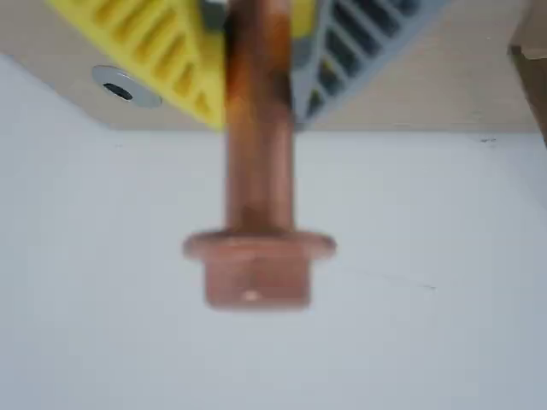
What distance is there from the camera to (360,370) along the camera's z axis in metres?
0.408

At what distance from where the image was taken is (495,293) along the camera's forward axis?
0.387 meters

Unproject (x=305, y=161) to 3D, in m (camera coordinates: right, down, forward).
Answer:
(0.043, -0.040, 0.407)

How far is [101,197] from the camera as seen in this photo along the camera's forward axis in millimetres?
419

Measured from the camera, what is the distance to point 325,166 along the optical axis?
0.403 metres

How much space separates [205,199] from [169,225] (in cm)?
4.8

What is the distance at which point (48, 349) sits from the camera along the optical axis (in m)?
0.439

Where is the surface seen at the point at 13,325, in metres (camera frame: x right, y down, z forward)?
(-0.287, 0.143, 0.444)

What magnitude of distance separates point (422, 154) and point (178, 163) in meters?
0.247

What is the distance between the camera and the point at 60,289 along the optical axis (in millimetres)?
434

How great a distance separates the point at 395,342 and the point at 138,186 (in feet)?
1.029

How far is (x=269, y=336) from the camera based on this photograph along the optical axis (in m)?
0.413

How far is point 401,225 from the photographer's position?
0.394 metres

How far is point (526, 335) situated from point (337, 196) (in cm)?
23.2

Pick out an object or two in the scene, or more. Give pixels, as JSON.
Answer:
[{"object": "copper bolt", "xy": [259, 172]}]
